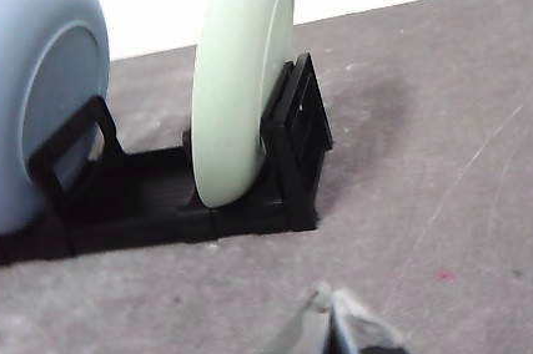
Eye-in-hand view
(1) What move in the plane perpendicular to the gripper's axis makes the tool tip face the light blue plate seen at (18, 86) head-on?
A) right: 183 millimeters; up: 12 millimeters B) left: 183 millimeters; up: 12 millimeters
Solution: B)
(2) How much reach is still needed along the approach axis to get level with the light blue plate?
A) 216 millimeters B) 124 millimeters C) 375 millimeters D) 71 millimeters
Solution: A)
